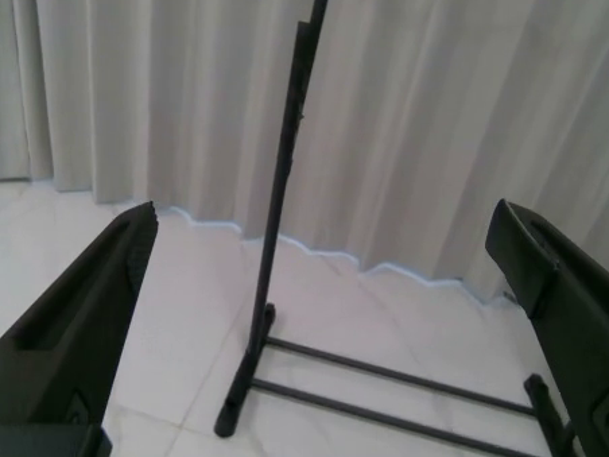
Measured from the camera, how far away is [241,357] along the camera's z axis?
104.2cm

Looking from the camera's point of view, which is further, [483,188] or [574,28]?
[483,188]

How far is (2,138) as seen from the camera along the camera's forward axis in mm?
1464

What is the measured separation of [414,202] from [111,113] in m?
1.02

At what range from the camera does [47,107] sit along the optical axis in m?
1.43

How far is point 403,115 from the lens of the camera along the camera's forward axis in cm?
129.3

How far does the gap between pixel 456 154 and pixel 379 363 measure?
660 mm

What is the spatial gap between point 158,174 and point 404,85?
85.1 centimetres

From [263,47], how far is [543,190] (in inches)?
36.13

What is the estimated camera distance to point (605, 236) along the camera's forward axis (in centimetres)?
135.0

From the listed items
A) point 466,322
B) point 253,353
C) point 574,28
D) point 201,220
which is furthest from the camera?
point 201,220

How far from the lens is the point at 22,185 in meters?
1.52

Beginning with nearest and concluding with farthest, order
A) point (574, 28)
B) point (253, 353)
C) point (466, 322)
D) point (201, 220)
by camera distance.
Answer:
1. point (253, 353)
2. point (574, 28)
3. point (466, 322)
4. point (201, 220)

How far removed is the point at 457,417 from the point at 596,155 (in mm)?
823

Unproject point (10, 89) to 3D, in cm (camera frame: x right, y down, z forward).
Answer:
(-97.7, -46.2, 140.9)

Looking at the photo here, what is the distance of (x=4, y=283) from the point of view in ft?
3.56

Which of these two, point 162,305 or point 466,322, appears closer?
point 162,305

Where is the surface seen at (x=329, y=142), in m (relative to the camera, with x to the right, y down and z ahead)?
(0.078, -0.270, 1.380)

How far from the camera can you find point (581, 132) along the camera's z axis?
1226 millimetres

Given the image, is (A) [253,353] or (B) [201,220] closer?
(A) [253,353]

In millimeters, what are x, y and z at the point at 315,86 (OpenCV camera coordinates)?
(35, -425, 1319)

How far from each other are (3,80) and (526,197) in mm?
1693

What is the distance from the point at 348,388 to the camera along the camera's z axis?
1.03 meters
